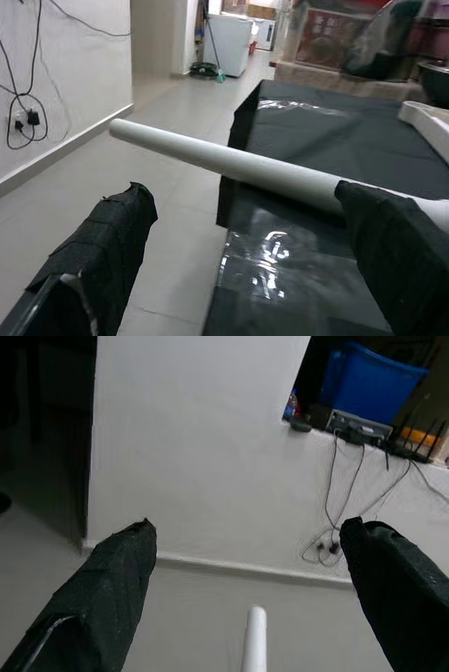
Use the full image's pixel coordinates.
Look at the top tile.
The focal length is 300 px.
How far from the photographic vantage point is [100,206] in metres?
0.084

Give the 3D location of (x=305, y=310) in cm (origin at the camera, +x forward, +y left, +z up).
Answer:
(18.4, -5.0, -8.9)

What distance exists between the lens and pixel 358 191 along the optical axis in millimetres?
95

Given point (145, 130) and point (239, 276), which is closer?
point (239, 276)

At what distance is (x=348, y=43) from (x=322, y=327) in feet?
3.547

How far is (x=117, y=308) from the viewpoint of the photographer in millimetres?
75

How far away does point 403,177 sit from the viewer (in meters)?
0.358

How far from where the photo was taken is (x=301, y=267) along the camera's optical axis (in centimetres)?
21.5

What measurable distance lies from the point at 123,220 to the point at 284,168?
21.0 centimetres

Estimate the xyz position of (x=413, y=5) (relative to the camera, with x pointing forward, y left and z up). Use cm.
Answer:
(97.5, -63.0, 54.5)

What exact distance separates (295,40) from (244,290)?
42.32 inches

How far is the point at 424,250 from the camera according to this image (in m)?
0.065

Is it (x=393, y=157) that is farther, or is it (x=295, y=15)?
(x=295, y=15)

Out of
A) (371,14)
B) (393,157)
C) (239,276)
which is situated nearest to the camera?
(239,276)

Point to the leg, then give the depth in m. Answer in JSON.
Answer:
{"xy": [231, 163], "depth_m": 0.288}

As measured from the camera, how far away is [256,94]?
2.315ft

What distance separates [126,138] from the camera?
0.345 metres

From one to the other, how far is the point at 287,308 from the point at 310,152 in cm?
24.5
